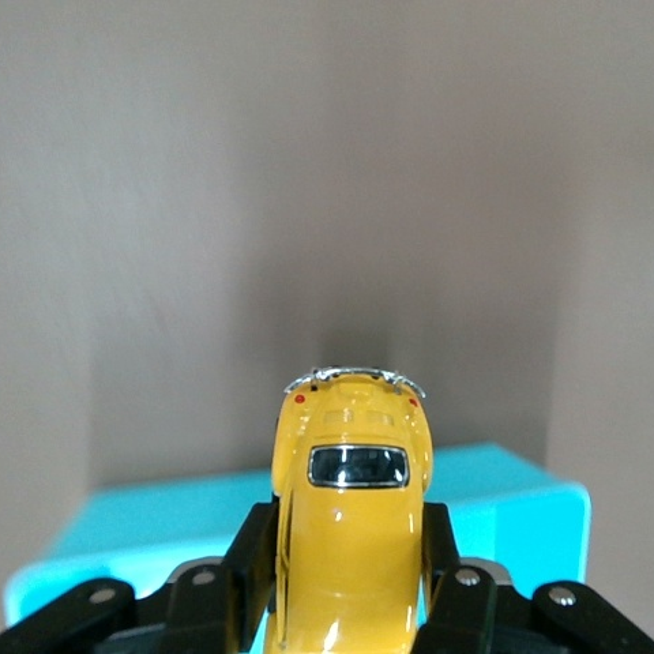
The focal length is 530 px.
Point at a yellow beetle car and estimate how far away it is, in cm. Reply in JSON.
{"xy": [352, 463], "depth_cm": 13.5}
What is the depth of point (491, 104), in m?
0.375
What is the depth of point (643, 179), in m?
0.423
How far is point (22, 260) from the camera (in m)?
0.305
